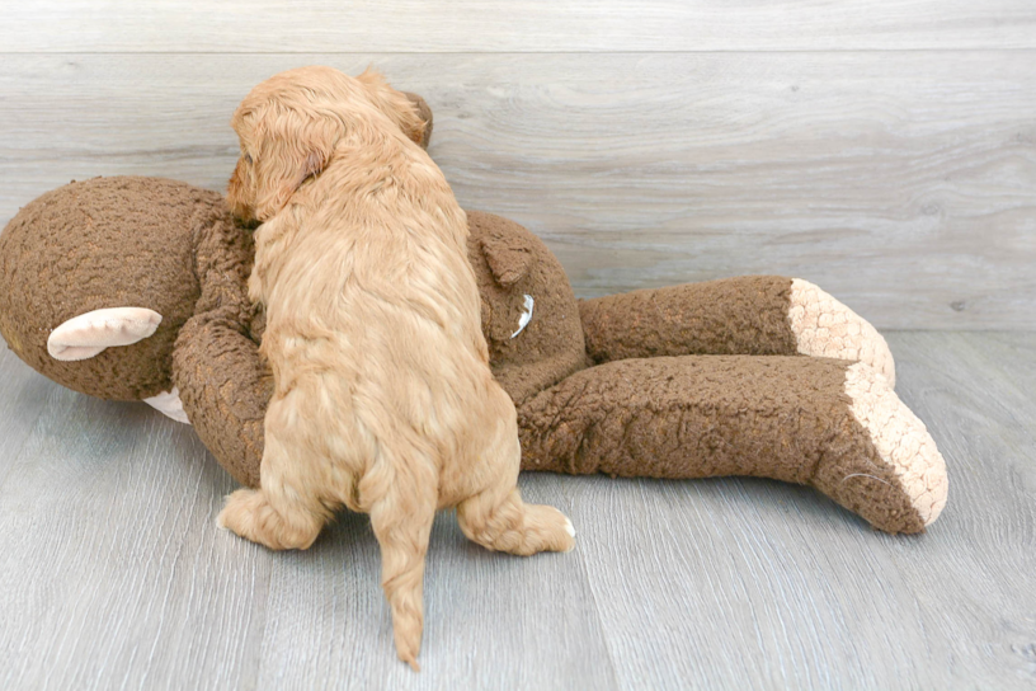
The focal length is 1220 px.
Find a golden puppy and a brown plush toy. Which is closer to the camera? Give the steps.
Golden puppy: pixel (371, 337), depth ≈ 66.4 cm
Brown plush toy: pixel (547, 347), depth ≈ 83.7 cm
Comparison: 66.4 < 83.7
Closer to the camera: golden puppy
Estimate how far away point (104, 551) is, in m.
0.72
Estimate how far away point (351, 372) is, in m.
0.66
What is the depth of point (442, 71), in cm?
90.1
